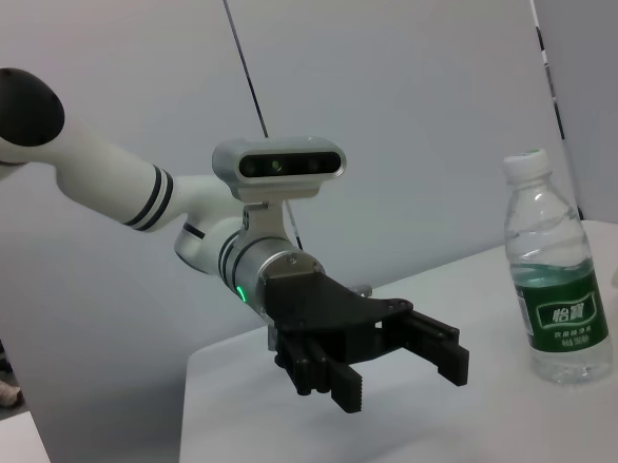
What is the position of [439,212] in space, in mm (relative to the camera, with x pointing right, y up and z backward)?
(186, 27, -912)

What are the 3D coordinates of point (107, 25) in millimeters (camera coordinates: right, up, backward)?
(-254, 259, -812)

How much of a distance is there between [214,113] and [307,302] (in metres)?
0.456

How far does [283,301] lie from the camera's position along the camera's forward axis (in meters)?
0.472

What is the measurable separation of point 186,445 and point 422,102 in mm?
547

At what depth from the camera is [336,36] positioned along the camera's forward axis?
2.803 ft

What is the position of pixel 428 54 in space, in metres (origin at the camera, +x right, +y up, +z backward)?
(0.163, 0.242, -0.872)

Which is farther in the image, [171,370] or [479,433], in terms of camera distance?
[171,370]

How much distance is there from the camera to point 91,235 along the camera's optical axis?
835 mm

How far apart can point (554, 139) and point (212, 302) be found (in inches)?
21.02

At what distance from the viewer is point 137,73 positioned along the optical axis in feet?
2.715

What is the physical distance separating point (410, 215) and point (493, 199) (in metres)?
0.122

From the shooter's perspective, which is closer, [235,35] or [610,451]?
[610,451]

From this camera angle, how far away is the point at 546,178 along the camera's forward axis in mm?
474

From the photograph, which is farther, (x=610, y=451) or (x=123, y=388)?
(x=123, y=388)

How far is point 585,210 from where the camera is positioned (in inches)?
36.28

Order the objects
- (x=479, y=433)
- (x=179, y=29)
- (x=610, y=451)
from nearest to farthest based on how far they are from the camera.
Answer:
(x=610, y=451) < (x=479, y=433) < (x=179, y=29)

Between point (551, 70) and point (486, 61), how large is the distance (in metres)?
0.091

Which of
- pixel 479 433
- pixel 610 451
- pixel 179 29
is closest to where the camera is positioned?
pixel 610 451

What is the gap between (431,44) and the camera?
870 mm

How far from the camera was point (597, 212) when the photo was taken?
0.895 m

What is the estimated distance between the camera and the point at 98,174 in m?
0.542

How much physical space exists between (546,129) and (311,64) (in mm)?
347
